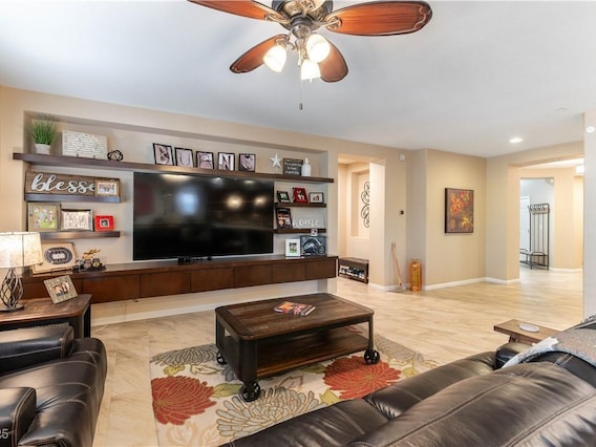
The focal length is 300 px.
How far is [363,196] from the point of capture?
7.17m

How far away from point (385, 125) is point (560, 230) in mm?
6793

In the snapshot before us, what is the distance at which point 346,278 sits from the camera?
6423 millimetres

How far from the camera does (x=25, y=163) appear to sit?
2.94 meters

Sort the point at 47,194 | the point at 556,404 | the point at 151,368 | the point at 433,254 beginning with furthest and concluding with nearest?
1. the point at 433,254
2. the point at 47,194
3. the point at 151,368
4. the point at 556,404

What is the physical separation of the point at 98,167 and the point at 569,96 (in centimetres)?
513

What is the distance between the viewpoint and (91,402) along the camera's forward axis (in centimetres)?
137

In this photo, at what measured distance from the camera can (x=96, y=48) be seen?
2.21 meters

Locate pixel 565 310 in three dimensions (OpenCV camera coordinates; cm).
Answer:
(371, 121, 428)

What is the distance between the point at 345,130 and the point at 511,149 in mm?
3389

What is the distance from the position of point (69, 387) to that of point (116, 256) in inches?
95.5

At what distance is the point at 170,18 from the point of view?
192 centimetres

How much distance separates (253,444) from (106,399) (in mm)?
1578

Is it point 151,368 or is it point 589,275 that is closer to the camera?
point 151,368

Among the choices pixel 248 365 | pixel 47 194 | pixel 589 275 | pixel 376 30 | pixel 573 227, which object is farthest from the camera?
pixel 573 227

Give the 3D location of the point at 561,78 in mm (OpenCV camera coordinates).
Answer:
(2412, -1331, 2816)

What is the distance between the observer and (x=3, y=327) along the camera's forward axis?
201 cm

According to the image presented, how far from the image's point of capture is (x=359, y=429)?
1.12 m

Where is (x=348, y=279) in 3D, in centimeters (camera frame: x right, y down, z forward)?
(107, 119, 632)

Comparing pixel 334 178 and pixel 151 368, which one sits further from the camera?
pixel 334 178

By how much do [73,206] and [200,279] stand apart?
1650 millimetres

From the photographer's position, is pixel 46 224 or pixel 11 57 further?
pixel 46 224

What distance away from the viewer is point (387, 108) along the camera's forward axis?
3.50 meters
